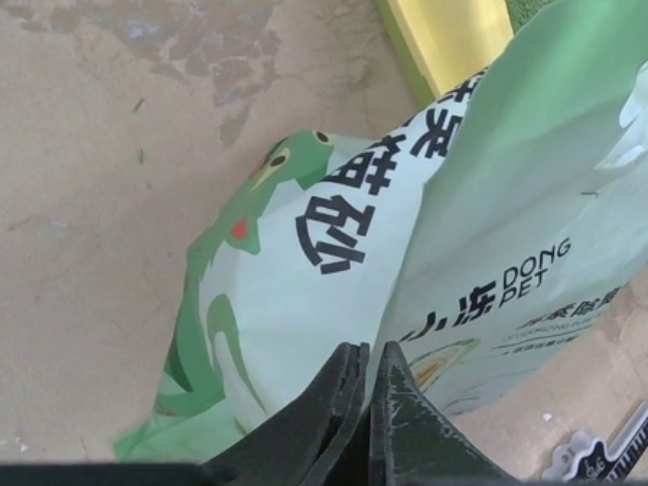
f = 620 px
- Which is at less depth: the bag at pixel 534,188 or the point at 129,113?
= bag at pixel 534,188
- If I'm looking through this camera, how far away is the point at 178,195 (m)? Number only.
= 0.392
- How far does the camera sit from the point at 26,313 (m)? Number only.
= 0.359
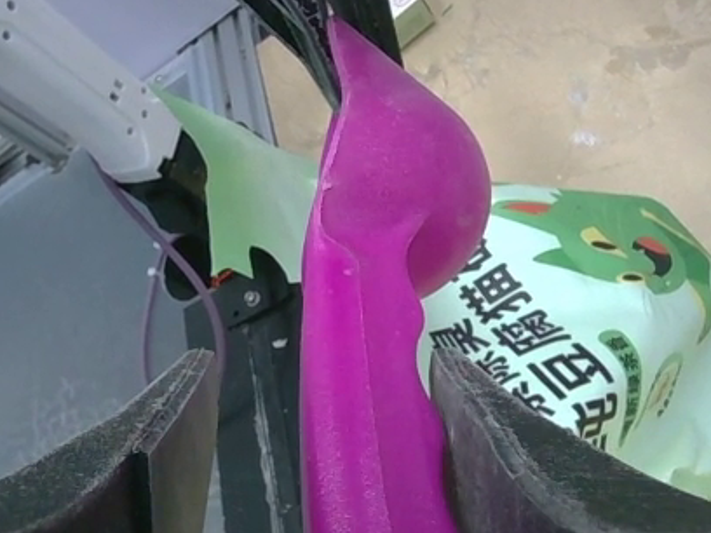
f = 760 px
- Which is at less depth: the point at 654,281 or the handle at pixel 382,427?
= handle at pixel 382,427
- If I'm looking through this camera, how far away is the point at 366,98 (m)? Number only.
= 0.185
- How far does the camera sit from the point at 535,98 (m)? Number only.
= 0.597
